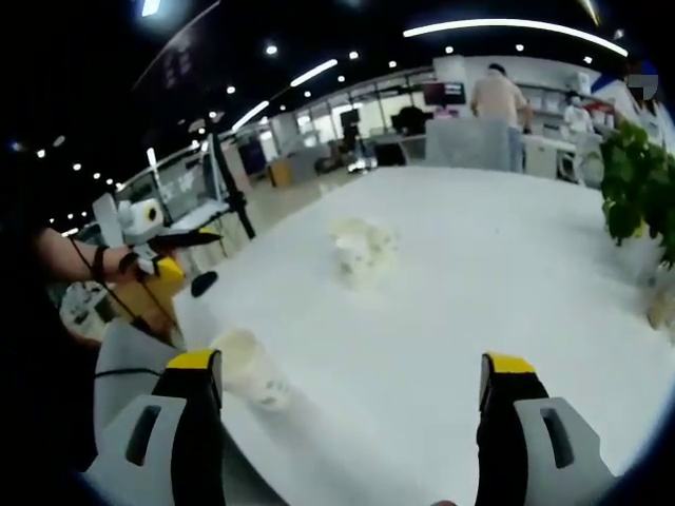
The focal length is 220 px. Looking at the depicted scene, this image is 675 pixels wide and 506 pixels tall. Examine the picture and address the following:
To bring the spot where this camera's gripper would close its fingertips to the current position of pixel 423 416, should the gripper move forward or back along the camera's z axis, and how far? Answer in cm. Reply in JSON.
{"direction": "forward", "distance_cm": 5.5}

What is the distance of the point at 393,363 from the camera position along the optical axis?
252mm

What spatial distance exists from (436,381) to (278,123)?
6.73m

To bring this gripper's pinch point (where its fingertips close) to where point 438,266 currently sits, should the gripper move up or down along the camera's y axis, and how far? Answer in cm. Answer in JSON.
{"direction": "up", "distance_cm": 3.8}

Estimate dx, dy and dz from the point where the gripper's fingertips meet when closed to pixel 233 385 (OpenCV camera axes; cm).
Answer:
(-12.0, 6.6, 3.8)

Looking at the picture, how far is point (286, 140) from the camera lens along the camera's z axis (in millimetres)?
5535

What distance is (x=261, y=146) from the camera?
541.4cm

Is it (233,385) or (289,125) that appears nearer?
(233,385)

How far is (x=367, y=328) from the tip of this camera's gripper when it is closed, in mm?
190

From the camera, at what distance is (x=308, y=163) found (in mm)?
5367

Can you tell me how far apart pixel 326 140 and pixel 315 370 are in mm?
6503

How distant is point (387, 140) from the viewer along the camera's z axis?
417.5 cm

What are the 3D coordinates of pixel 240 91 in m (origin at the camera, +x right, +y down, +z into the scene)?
(-2.428, -3.731, 3.571)

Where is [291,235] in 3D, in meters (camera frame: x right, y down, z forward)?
(-0.175, -0.065, 0.670)

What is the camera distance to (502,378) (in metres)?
0.07

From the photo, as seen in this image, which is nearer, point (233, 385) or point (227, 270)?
point (233, 385)

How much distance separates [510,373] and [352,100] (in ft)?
21.85

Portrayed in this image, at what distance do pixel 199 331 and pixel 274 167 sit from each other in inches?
219.11

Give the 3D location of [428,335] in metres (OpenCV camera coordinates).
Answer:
(0.106, 0.105, 0.272)

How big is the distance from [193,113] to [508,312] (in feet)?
19.06

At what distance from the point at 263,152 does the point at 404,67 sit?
446.9 cm

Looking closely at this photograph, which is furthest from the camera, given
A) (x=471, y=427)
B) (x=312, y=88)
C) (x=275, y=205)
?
(x=312, y=88)

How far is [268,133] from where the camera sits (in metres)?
5.33

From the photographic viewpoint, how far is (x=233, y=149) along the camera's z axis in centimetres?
516.0

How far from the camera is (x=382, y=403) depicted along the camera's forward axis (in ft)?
0.69

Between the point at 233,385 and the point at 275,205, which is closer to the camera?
the point at 233,385

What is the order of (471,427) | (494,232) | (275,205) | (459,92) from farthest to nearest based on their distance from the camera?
(275,205) > (459,92) > (494,232) > (471,427)
